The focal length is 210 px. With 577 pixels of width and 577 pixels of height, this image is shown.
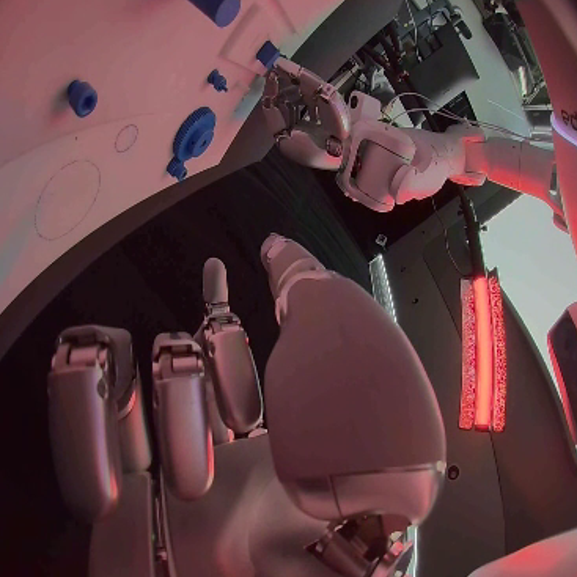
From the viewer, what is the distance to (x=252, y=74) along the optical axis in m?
0.22

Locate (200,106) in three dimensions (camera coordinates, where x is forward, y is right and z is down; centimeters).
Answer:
(19.1, -9.2, -16.4)

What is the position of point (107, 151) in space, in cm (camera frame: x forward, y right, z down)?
(11.7, -13.8, -9.1)

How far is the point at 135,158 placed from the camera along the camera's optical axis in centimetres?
15.6

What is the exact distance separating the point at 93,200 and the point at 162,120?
8.6 centimetres

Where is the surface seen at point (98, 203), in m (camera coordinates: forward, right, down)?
(0.142, -0.173, -0.068)

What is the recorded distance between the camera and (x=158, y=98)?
0.408 feet

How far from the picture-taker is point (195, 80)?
6.01 inches

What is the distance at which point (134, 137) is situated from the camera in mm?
136

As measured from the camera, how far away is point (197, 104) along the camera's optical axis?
184 mm

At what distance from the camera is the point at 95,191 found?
0.13 metres

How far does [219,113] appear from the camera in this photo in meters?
0.24

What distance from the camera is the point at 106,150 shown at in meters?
0.11
